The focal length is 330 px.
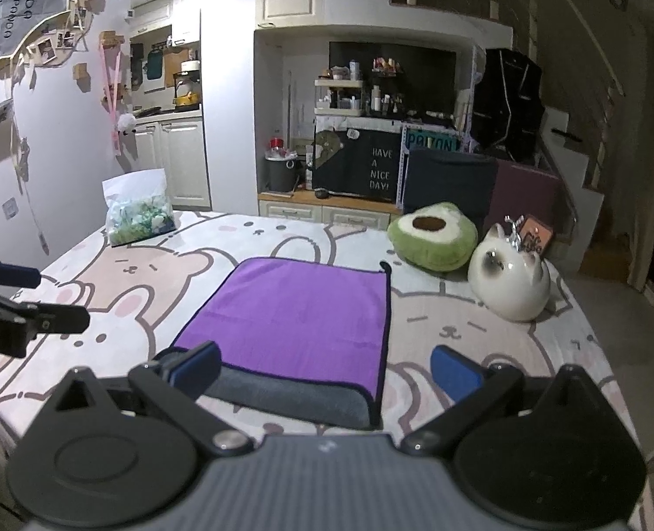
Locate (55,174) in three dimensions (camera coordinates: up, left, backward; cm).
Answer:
(31.8, 93.0, -79.4)

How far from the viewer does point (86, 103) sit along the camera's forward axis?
835mm

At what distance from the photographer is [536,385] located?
0.254 feet

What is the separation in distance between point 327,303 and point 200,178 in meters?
2.317

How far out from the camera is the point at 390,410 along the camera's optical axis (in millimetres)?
353

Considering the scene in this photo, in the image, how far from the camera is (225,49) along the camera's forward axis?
6.008 ft

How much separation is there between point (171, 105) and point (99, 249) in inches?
98.76

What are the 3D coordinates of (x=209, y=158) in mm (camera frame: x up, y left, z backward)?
(835, 910, -2313)

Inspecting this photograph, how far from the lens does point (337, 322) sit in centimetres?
48.2

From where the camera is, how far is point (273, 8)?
5.302 ft

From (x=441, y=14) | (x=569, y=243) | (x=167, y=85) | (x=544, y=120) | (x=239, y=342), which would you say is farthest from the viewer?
(x=167, y=85)

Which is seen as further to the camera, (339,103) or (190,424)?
(339,103)

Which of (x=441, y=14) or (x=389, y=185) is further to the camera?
(x=389, y=185)

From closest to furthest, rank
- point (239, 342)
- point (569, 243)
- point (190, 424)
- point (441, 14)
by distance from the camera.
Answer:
point (190, 424) < point (239, 342) < point (441, 14) < point (569, 243)

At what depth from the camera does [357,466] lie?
1.94 inches

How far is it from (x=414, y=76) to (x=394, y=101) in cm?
37.6

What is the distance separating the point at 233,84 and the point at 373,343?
218.3 cm

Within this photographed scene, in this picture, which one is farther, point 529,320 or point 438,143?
point 438,143

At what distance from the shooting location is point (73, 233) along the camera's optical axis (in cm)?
92.4

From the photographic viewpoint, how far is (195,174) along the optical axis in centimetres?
243.5

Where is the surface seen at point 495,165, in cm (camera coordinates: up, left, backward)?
(41.2, -68.7, -115.5)

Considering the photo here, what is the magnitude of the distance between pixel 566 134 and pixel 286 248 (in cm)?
205.9

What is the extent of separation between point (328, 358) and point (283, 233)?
38.2cm
